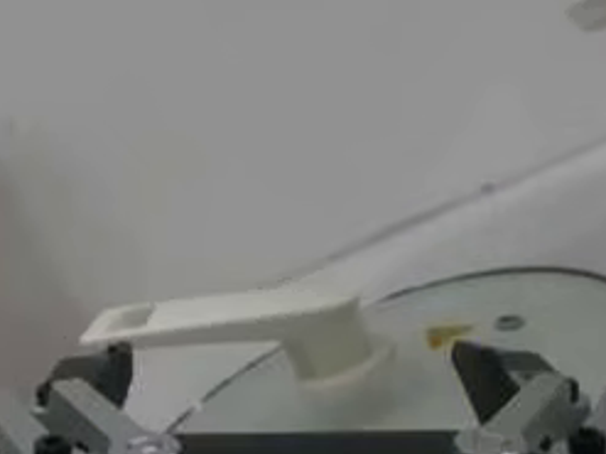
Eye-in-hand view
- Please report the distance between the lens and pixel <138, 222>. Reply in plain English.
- In camera coordinates, pixel <138, 222> has a depth of 72.1 centimetres.
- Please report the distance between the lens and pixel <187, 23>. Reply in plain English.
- In camera coordinates, pixel <187, 23> has a depth of 67.6 centimetres.
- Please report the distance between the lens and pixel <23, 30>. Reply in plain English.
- In camera coordinates, pixel <23, 30> has a depth of 68.2 centimetres.
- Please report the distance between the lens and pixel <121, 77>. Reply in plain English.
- In camera coordinates, pixel <121, 77> has a depth of 68.9 centimetres.
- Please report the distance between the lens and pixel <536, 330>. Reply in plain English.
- In camera coordinates, pixel <536, 330> has a depth of 41.3 centimetres.
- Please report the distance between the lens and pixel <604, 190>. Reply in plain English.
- In camera coordinates, pixel <604, 190> has a depth of 57.1 centimetres.
